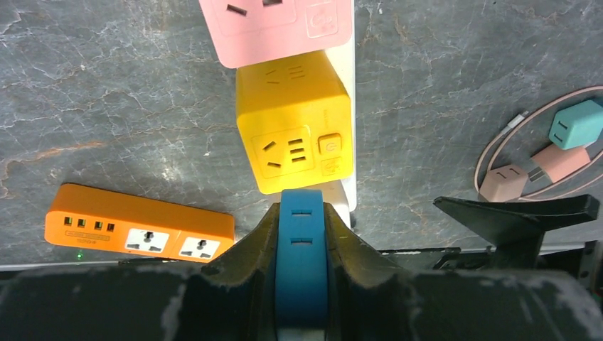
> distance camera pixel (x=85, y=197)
Approximately 26.1 cm
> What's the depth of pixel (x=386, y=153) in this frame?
Approximately 31.2 cm
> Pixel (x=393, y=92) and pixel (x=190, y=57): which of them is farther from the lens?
Pixel (x=393, y=92)
